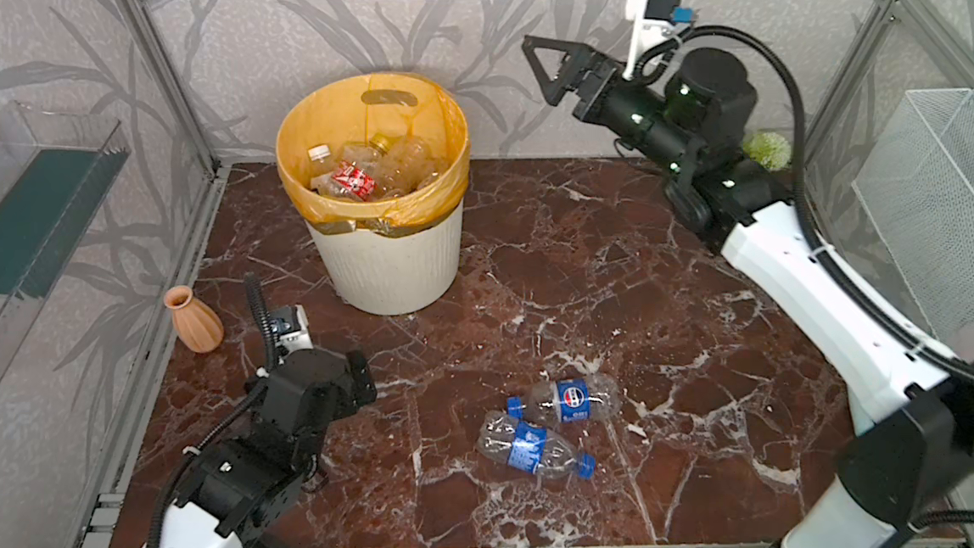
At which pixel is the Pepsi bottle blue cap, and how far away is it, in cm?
(562, 400), 86.2 cm
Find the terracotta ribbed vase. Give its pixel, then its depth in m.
(193, 323), 0.906 m
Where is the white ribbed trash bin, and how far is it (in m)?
(389, 274), 0.905 m
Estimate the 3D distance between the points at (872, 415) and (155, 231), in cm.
108.5
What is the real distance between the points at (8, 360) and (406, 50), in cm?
72.5
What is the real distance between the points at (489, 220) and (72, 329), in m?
0.666
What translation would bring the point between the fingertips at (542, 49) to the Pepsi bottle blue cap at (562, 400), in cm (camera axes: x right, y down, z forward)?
4.7, 43.5, 18.6
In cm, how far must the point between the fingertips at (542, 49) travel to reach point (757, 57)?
21.7
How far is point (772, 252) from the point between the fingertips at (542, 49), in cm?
31.7
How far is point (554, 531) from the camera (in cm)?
80.8
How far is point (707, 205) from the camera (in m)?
0.556
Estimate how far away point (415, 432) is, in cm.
88.7
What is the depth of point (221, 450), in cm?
56.1
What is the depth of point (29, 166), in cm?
78.0
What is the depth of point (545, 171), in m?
1.220
